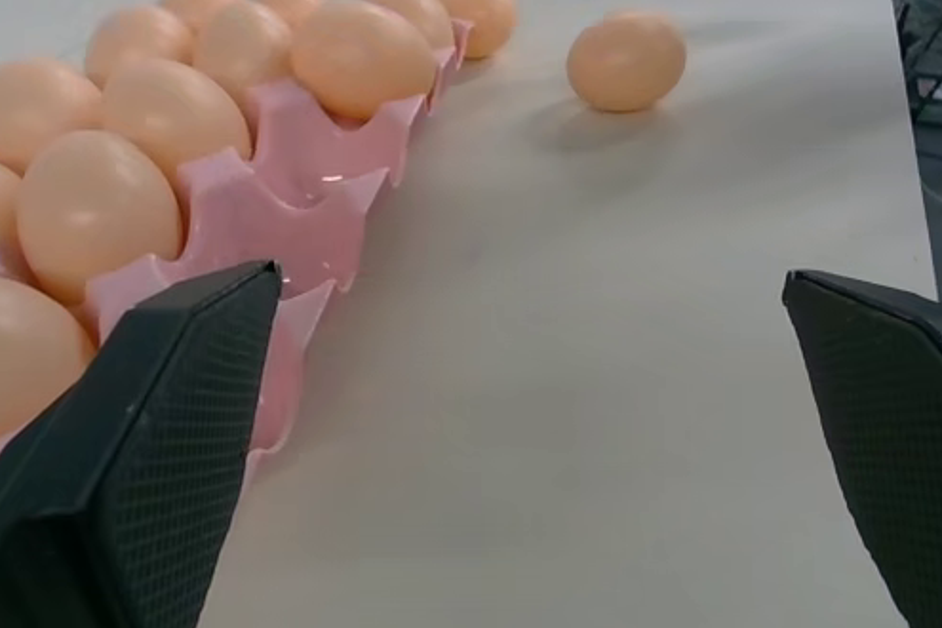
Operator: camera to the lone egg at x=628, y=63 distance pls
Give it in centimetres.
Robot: ~25.9 cm
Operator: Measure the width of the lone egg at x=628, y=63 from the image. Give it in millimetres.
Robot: ~42 mm
